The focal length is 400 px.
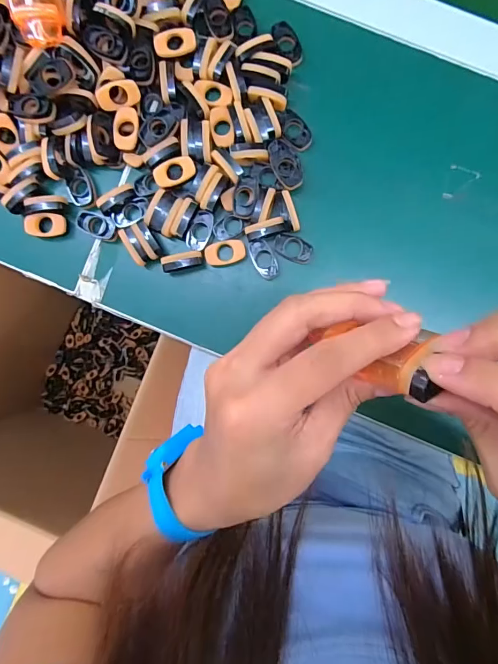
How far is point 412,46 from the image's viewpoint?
0.308 m

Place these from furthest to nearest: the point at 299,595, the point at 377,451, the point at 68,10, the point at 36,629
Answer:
the point at 377,451 > the point at 68,10 > the point at 36,629 > the point at 299,595

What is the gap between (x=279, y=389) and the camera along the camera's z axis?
0.156 meters

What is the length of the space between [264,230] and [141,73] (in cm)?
15.9

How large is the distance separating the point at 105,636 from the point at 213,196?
0.278 metres

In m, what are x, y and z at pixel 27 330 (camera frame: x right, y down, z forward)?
(-0.484, -0.007, 0.914)

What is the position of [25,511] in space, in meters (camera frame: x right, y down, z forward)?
(-0.516, 0.413, 0.985)

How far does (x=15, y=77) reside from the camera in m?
0.313

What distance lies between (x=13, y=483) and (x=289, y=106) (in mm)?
1003

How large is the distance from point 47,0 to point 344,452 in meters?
0.467

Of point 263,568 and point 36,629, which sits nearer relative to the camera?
point 263,568

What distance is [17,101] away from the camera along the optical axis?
321 millimetres

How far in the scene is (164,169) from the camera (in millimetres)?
317

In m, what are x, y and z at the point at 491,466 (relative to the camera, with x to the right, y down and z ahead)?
(0.099, 0.054, 0.159)

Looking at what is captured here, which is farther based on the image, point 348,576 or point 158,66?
point 158,66

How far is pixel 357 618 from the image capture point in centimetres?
19.9

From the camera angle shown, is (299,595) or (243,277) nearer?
(299,595)

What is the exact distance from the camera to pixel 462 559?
0.705ft

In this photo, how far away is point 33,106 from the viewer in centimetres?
32.3

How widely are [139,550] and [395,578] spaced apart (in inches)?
5.33

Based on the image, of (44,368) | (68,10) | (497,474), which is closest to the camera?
(497,474)

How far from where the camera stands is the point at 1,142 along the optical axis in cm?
33.4

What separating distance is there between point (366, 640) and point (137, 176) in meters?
0.346
